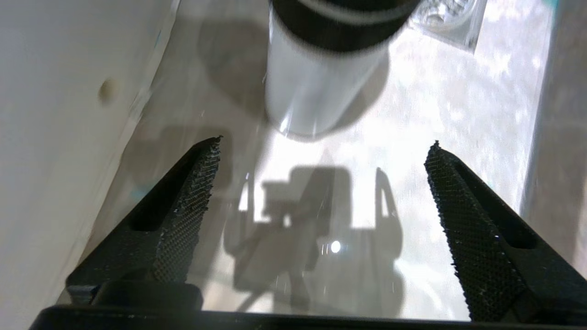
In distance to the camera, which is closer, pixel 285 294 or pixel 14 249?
pixel 14 249

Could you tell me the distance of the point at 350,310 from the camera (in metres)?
0.214

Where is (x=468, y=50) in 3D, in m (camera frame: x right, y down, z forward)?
(0.150, -0.098, 0.257)

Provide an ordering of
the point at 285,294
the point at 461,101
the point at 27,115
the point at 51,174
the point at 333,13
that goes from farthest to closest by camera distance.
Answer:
the point at 461,101 → the point at 285,294 → the point at 51,174 → the point at 27,115 → the point at 333,13

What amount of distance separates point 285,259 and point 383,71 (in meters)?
0.168

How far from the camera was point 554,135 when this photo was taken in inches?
9.23

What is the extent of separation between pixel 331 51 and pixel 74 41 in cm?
13.7

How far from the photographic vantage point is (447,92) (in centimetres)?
24.9

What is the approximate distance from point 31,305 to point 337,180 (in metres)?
0.211

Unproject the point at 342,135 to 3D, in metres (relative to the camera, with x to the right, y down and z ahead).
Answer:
(0.037, -0.022, 0.234)

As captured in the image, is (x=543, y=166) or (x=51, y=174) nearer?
(x=51, y=174)

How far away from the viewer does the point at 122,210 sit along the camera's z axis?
0.208 m

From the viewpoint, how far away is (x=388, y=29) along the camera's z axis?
0.096 metres

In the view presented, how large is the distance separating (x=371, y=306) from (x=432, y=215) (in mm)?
83

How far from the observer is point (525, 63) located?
0.857 ft

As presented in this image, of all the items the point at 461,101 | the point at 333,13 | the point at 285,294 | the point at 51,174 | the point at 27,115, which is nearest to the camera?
the point at 333,13

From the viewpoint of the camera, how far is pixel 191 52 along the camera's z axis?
23.0 cm

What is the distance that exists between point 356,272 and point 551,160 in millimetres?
175

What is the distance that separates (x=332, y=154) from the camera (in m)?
0.230

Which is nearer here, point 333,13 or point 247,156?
point 333,13

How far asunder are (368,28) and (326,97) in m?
0.060

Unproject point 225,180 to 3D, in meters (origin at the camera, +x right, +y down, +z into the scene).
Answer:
(-0.051, 0.012, 0.219)

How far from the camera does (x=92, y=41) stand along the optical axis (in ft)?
0.537
